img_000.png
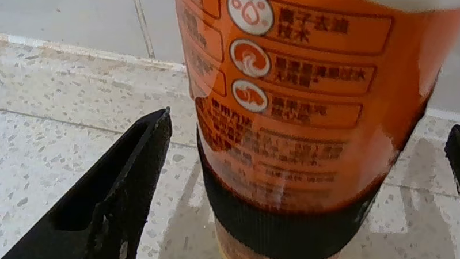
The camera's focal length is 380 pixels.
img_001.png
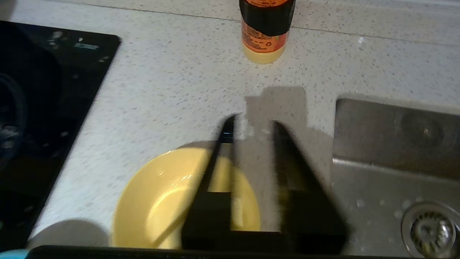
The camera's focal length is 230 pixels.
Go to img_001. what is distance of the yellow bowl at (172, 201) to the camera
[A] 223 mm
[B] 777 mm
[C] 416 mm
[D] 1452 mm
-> [A] 223 mm
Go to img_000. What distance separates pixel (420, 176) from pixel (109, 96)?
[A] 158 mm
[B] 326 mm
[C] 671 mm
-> [A] 158 mm
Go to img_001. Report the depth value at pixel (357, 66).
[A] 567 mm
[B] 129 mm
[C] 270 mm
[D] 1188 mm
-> [C] 270 mm
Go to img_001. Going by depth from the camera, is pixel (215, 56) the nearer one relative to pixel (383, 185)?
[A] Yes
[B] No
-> [B] No
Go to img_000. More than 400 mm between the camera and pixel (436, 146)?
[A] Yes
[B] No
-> [B] No
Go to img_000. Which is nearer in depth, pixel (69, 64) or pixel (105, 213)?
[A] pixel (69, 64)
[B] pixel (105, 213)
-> [B] pixel (105, 213)
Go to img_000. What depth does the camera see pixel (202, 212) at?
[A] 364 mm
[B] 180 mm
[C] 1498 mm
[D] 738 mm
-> [B] 180 mm
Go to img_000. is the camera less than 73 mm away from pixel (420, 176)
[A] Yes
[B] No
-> [B] No
